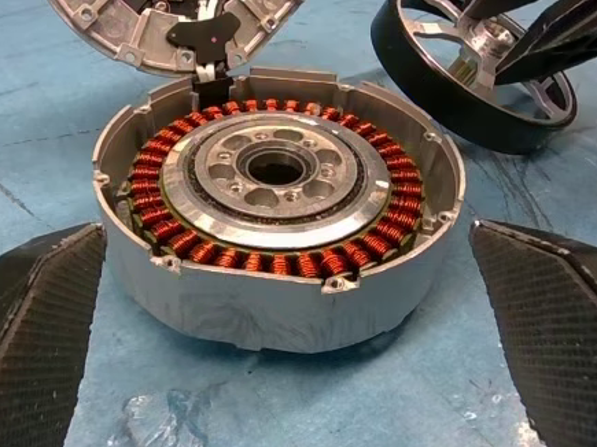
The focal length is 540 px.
Input: Please tell me the depth of the spot at pixel 568,213 as seen from the camera. In cm, please. Answer in a sentence.
Output: From the lens, the spot at pixel 568,213 is about 19.2 cm away.
Input: Give me the depth of the spot at pixel 272,302. In cm, please. Answer in a sentence.
Output: The depth of the spot at pixel 272,302 is 11.8 cm.
Input: How much further from the lens than the spot at pixel 476,416 is the spot at pixel 2,70, in cm? Answer in a sentence.
Output: The additional distance from the camera to the spot at pixel 2,70, beyond the spot at pixel 476,416, is 10.2 cm.
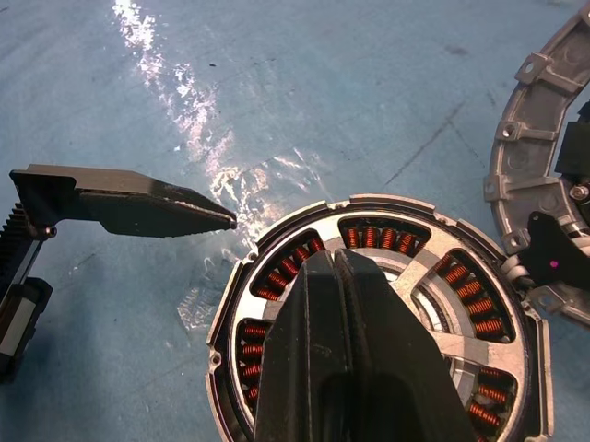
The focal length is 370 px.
Input: Please tell me the depth of the spot at pixel 196,172 as seen from the camera. In cm, please. Answer in a sentence.
Output: From the lens, the spot at pixel 196,172 is about 19.2 cm away.
Input: Give me the depth of the spot at pixel 126,365. In cm, please. Answer in a sentence.
Output: The depth of the spot at pixel 126,365 is 14.9 cm.
Input: How much further from the lens than the spot at pixel 513,226 is the spot at pixel 79,257, in cm? Answer in a sentence.
Output: The additional distance from the camera to the spot at pixel 79,257, beyond the spot at pixel 513,226, is 6.5 cm.
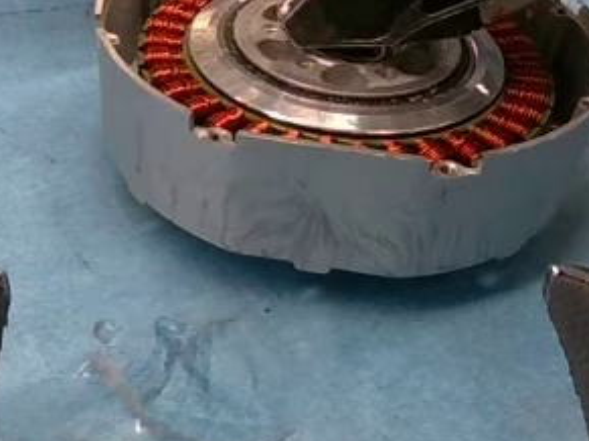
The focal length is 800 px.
Input: Please tell me the depth of the spot at pixel 264,294 as seen from the camera. In cm, please. Answer in a sentence.
Output: From the lens, the spot at pixel 264,294 is about 14.4 cm away.
Input: Give me the depth of the spot at pixel 393,435. In cm, please. Answer in a sentence.
Output: The depth of the spot at pixel 393,435 is 12.4 cm.
Input: How much further from the lens than the spot at pixel 553,421 is the spot at pixel 413,276, in cm? Answer in a sentence.
Output: The additional distance from the camera to the spot at pixel 413,276, beyond the spot at pixel 553,421, is 2.2 cm.
